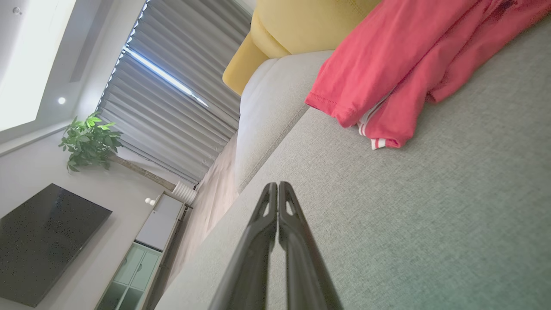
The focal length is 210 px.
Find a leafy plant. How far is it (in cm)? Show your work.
Position in the image: (88, 139)
Edge pixels: (88, 116), (92, 165)
Size in pixels = √((92 − 88)² + (165 − 116)²) = 49 px
Physical size ≈ 66.9 cm
Depth = focal length × physical size / size in pixels = 210 × 66.9 / 49 = 286.7 cm
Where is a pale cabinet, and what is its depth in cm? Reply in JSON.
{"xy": [137, 267], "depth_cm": 201.1}
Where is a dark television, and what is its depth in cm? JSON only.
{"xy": [42, 241], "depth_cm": 186.0}
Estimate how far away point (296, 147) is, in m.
0.347
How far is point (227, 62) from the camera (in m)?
3.260
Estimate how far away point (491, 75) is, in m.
0.151
